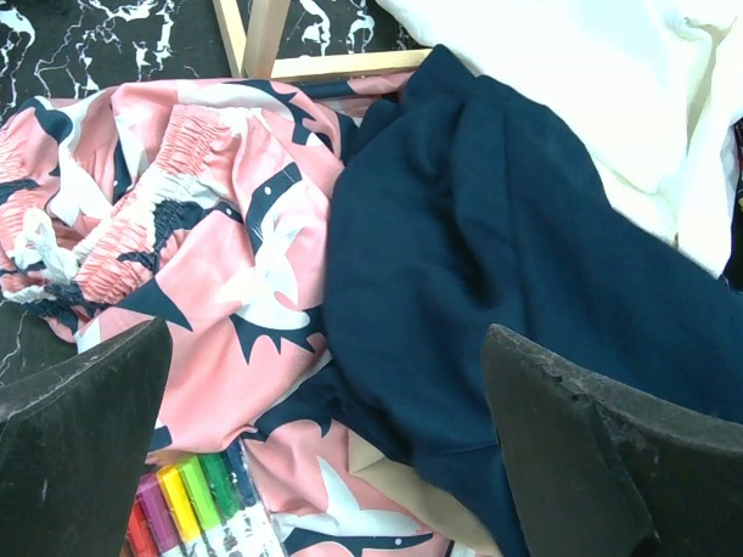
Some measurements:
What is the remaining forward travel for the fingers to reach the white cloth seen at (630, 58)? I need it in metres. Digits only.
0.261

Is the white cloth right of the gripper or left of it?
right

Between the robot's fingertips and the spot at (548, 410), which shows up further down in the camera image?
the spot at (548, 410)

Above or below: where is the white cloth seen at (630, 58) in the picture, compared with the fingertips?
above

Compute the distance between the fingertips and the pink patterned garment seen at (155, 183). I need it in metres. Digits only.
0.175

